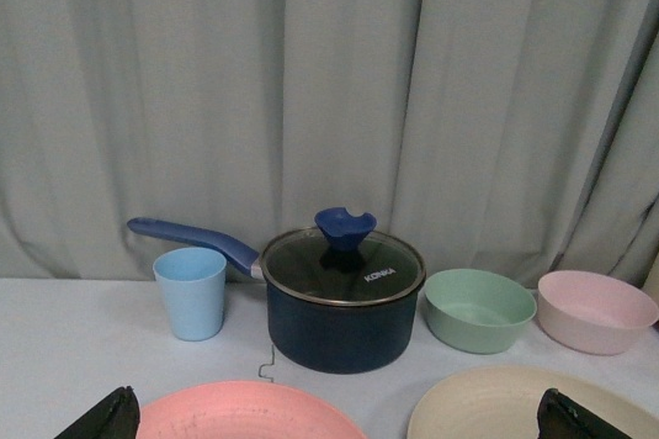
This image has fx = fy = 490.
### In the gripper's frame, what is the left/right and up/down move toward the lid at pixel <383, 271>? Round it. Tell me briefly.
Shift 4 inches right and 6 inches down.

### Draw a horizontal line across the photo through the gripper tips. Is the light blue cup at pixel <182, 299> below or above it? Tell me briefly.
In the photo, the light blue cup at pixel <182, 299> is above the gripper tips.

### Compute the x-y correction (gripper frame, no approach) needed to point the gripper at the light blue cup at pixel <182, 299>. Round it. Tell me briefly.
You'd move 4 inches left and 8 inches down.

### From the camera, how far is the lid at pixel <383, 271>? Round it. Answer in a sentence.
The image puts the lid at pixel <383, 271> at a depth of 19 inches.

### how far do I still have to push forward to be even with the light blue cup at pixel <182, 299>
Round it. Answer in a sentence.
The axial distance from the jaws to the light blue cup at pixel <182, 299> is 14 inches.

